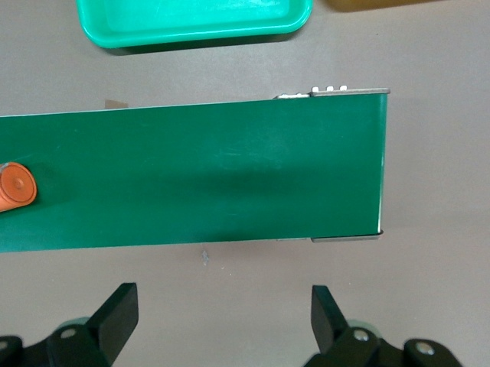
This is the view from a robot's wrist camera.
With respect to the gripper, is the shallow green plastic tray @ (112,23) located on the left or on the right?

left

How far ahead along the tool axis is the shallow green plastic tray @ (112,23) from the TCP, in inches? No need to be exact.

8 inches

